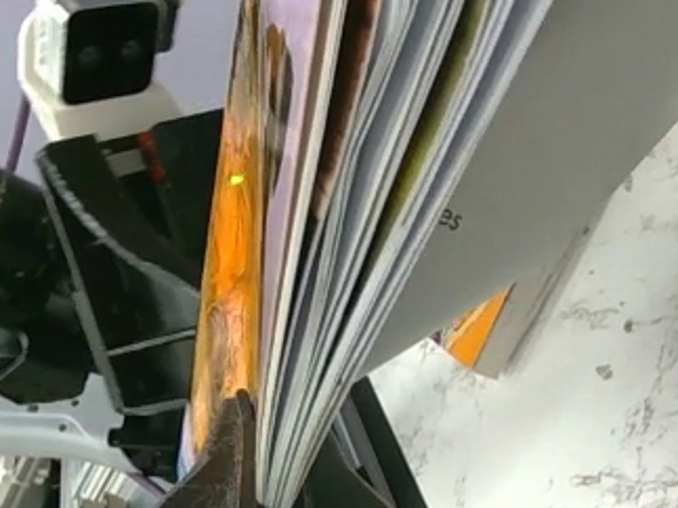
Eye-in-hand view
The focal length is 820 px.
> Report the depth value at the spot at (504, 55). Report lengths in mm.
91 mm
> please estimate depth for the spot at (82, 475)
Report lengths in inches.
38.4 in
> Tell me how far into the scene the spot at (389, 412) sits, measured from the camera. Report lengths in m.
0.563 m
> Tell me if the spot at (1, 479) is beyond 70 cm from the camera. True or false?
True
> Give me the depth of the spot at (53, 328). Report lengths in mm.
396 mm
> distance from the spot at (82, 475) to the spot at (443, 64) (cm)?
98.5 cm
